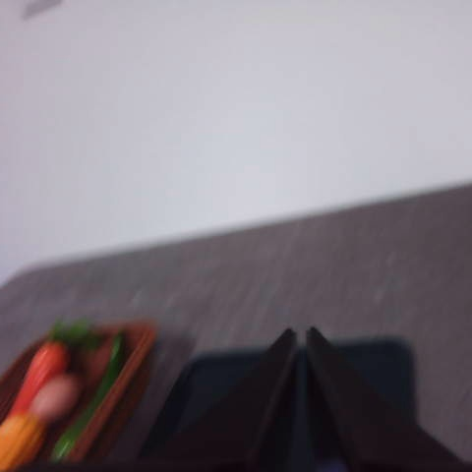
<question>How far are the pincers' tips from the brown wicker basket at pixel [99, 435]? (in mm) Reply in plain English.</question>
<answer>399 mm.</answer>
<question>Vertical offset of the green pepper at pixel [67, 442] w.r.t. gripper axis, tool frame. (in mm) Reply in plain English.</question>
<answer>268 mm down in the wrist view.</answer>
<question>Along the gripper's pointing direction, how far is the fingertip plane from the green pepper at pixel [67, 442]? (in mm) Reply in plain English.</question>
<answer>Roughly 222 mm.</answer>
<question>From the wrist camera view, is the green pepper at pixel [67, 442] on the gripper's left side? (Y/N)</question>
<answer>Y</answer>
